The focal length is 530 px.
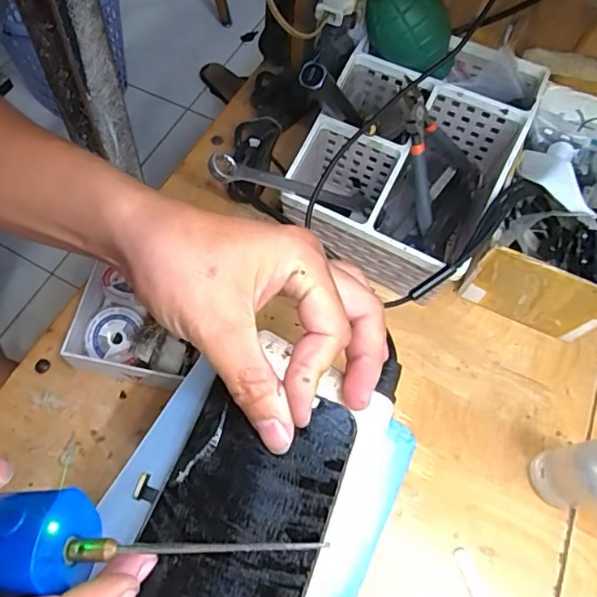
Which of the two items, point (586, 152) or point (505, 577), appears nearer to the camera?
point (505, 577)

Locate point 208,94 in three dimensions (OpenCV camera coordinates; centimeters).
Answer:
(-25.7, -58.9, 141.5)

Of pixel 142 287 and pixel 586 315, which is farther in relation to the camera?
pixel 586 315

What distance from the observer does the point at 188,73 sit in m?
1.459

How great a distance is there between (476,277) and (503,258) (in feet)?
0.150

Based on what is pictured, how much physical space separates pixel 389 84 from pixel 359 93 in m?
0.031

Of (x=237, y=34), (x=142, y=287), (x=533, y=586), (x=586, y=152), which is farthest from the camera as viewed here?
(x=237, y=34)

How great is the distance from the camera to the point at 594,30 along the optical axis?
0.383 metres

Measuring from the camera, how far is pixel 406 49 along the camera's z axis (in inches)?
15.72

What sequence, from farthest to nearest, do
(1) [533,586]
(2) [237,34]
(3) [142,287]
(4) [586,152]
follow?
(2) [237,34] → (4) [586,152] → (1) [533,586] → (3) [142,287]

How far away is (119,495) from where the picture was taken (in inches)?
10.32

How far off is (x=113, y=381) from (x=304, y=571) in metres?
0.229

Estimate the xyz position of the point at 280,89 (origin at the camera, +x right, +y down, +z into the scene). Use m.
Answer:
(-0.019, -0.220, 0.521)

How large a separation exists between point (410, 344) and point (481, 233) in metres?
0.112

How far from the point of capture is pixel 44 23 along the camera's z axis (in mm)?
228

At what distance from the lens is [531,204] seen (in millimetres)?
425

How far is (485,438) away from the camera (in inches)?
16.57

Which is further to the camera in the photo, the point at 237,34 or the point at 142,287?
the point at 237,34

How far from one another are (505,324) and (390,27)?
25.6 centimetres

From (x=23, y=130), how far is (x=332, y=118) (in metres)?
0.233

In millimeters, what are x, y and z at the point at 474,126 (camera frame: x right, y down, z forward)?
(145, -146, 438)

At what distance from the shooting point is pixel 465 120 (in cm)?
43.5

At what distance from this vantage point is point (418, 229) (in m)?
0.432
